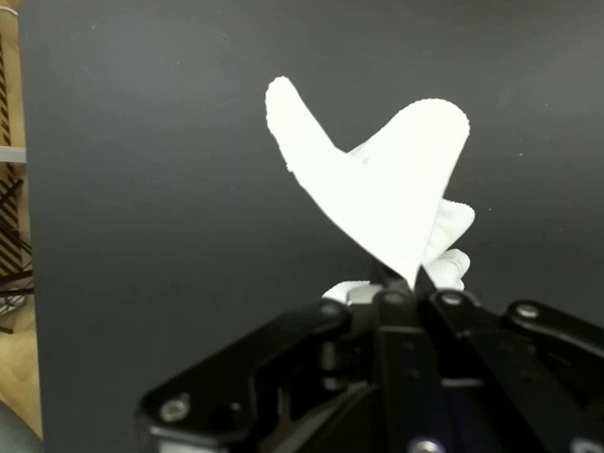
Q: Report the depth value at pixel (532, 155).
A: Pixel (532, 155) sits about 45.4 cm away.
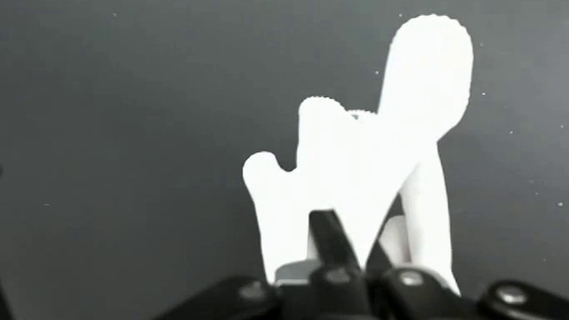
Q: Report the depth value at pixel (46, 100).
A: Pixel (46, 100) sits about 43.3 cm away.
